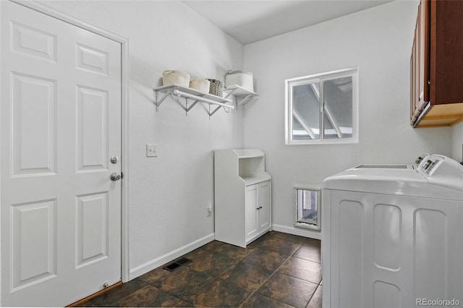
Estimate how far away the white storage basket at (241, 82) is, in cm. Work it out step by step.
Opposite edges: (224, 78), (253, 82)
True span: about 37.0 cm
Span in pixels = sqrt((253 - 224)^2 + (82 - 78)^2) = 29 px
Focal length: about 250 px
Distance = focal length * true span / span in pixels = 250 * 37.0 / 29 = 319.0 cm
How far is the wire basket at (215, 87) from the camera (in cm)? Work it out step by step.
Opposite edges: (215, 79), (215, 95)
True span: about 17.6 cm
Span in pixels = 95 - 79 = 16 px
Distance = focal length * true span / span in pixels = 250 * 17.6 / 16 = 275.0 cm
